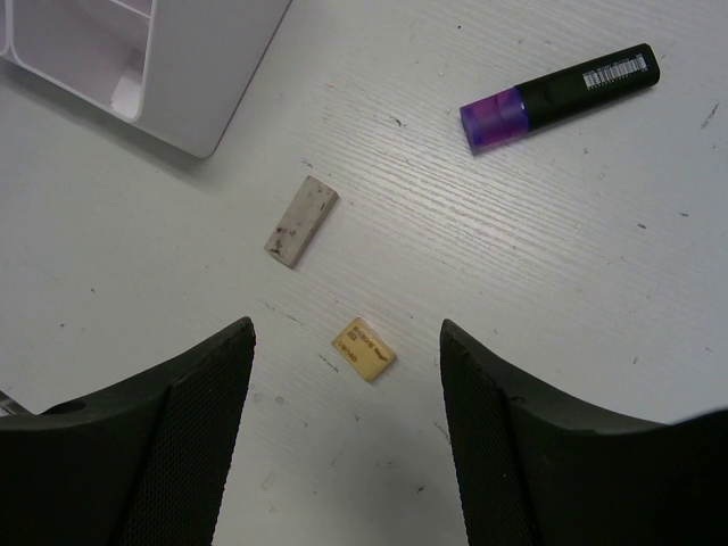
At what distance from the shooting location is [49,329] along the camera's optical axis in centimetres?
31.8

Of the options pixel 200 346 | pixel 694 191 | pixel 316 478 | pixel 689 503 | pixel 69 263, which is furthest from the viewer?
pixel 69 263

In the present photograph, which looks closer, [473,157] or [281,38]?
[473,157]

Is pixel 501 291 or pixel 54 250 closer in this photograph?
pixel 501 291

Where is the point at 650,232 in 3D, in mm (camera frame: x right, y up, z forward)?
(157, 26, 243)

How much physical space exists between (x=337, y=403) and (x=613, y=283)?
17.4 centimetres

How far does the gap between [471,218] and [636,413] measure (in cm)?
14.0

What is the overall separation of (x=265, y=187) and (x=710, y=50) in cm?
26.5

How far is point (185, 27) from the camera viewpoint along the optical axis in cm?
22.3

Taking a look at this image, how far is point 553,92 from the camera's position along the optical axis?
0.242m

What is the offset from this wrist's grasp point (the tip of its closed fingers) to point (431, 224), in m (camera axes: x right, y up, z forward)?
(0.047, 0.050, 0.117)

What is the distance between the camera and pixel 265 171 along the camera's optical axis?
0.949 ft

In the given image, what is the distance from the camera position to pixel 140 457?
0.246 ft

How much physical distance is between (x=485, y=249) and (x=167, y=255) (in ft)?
0.683

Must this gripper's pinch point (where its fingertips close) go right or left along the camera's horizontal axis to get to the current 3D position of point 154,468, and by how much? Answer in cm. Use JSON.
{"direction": "left", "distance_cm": 3.2}

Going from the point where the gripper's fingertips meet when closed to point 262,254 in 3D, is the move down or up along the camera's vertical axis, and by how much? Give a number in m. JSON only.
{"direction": "up", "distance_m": 0.033}

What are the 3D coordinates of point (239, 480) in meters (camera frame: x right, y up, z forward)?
(-0.081, -0.130, 0.286)

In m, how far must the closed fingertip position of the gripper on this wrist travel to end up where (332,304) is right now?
0.128

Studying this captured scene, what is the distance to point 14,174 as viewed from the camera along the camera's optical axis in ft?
1.079

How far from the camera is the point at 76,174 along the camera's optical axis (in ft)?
1.044

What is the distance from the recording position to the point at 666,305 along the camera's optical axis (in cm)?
24.0

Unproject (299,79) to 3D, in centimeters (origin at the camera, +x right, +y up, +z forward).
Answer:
(-4.2, 13.0, 28.7)

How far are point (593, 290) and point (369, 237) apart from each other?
0.132 m

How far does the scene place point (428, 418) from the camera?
0.863 ft

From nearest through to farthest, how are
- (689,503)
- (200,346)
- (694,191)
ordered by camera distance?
1. (689,503)
2. (200,346)
3. (694,191)

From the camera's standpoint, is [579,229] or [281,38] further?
[281,38]

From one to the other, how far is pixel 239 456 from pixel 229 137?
21.0 centimetres
